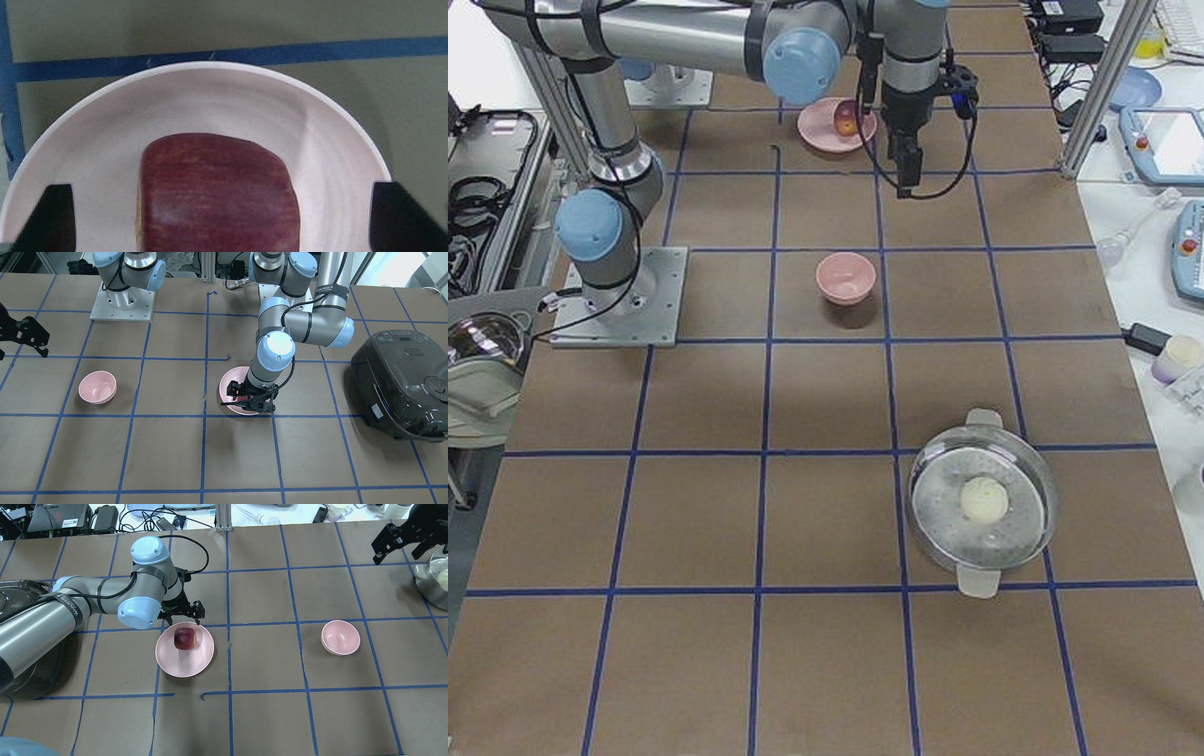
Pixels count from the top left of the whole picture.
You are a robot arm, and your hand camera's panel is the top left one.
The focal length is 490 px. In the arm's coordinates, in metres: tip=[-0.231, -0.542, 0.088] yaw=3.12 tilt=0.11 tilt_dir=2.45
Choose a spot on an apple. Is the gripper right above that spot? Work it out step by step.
Apple: pixel (219, 226)
Where the gripper would land: (204, 132)
Error right in the image ≈ 0.002 m
Error up in the image ≈ -0.023 m
Image right, in the arm's axes = (cos(yaw), sin(yaw)) = (cos(3.12), sin(3.12)) = (-1.000, 0.022)
Image up, in the arm's axes = (-sin(yaw), cos(yaw)) = (-0.022, -1.000)
Move = error right × image right + error up × image up = 0.002 × (-1.000, 0.022) + (-0.023) × (-0.022, -1.000) = (-0.001, 0.023) m
Target = tip + move = (-0.231, -0.542) + (-0.001, 0.023) = (-0.232, -0.519) m
Distance to move = √((-0.001)² + 0.023²) = 0.023 m
Lined up (within 0.02 m)? 0.023 ≥ 0.02, so no
